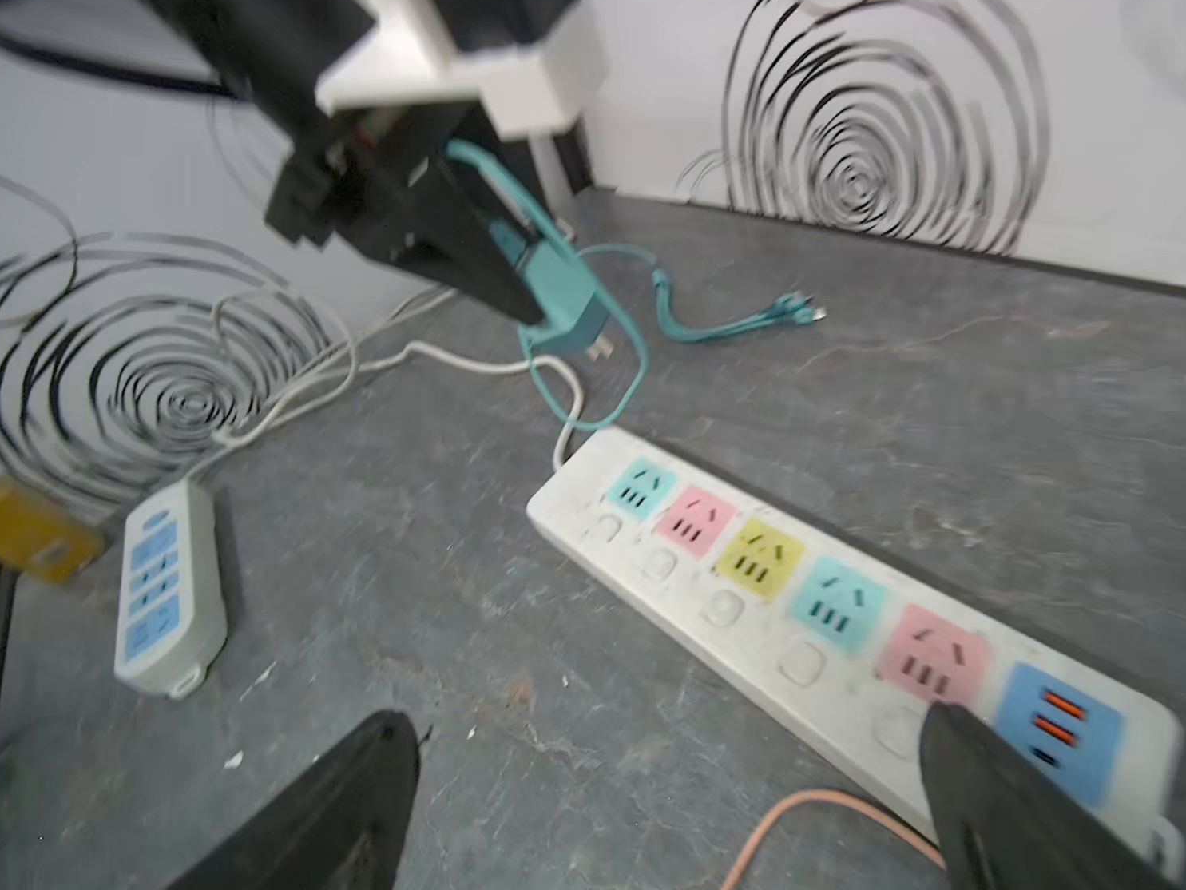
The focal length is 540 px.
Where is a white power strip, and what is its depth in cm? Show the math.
Pixel: (839, 644)
Edge pixels: (821, 753), (910, 577)
Apparent size = √((910 - 821)² + (753 - 577)²) = 197 px
Actual size ≈ 8.0 cm
Depth = focal length × actual size / apparent size = 540 × 8.0 / 197 = 21.9 cm
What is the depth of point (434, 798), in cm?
26.2
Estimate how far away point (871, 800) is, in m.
0.22
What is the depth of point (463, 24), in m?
0.14
